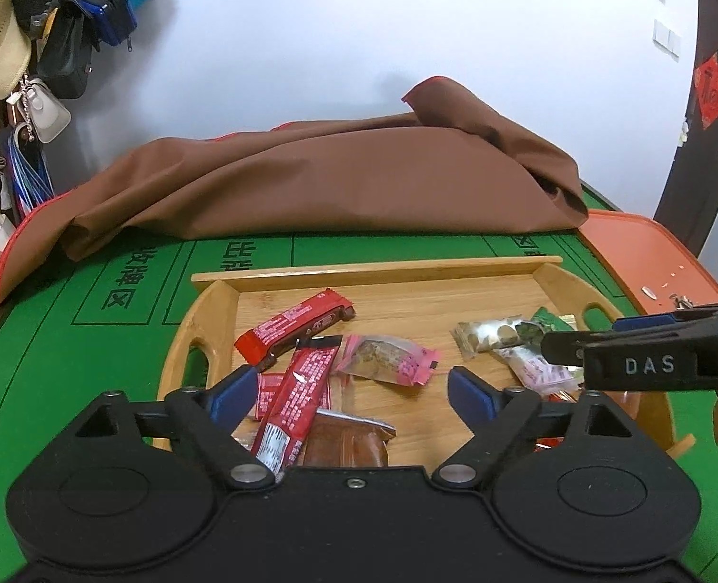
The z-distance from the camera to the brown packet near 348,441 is 0.183m.
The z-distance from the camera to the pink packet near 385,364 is 0.218m.
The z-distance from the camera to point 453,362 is 0.252m.
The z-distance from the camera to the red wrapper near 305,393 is 0.204m.
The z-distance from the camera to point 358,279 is 0.312m.
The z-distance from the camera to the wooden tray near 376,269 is 0.310m.
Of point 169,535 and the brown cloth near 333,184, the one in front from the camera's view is point 169,535.
